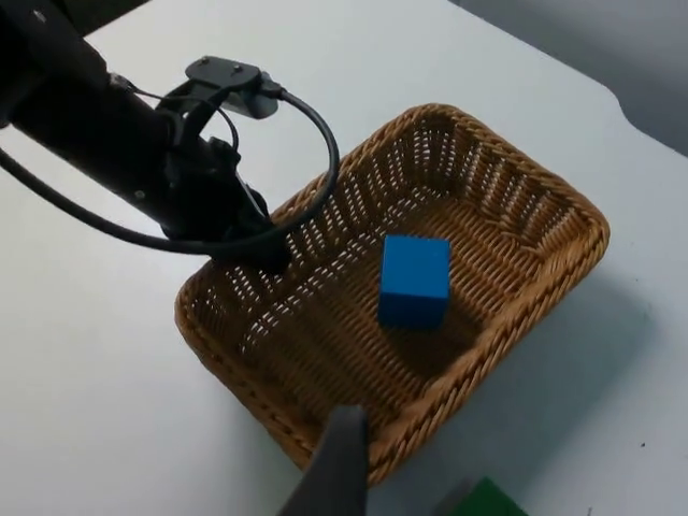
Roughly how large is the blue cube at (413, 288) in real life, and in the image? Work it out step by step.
True span ~ 7.3 cm
Endpoints: (412, 329), (416, 237)
Span in the image = sqrt((416 - 412)**2 + (329 - 237)**2) = 92 px
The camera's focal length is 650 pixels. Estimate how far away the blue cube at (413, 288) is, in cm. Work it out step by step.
Depth = focal length * true span / span in the image = 650 * 7.3 / 92 = 51.6 cm
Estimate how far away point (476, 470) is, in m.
0.469
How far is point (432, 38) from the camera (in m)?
0.735
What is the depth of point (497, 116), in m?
0.664
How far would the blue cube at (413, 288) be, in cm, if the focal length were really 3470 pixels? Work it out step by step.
Depth = focal length * true span / span in the image = 3470 * 7.3 / 92 = 275.3 cm
